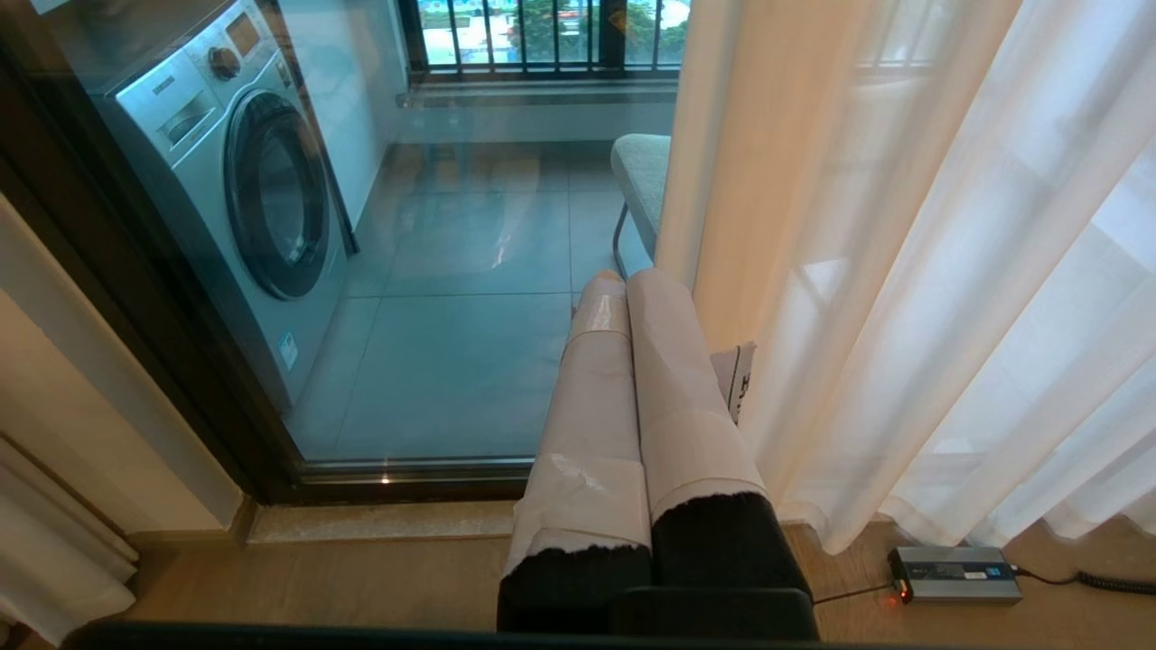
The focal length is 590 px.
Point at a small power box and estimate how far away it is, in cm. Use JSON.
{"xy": [956, 573], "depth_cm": 118.5}
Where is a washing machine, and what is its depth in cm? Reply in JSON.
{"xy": [244, 181], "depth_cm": 78.4}
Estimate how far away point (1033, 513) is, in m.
1.099
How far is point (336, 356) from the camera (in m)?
1.033
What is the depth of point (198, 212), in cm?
81.1
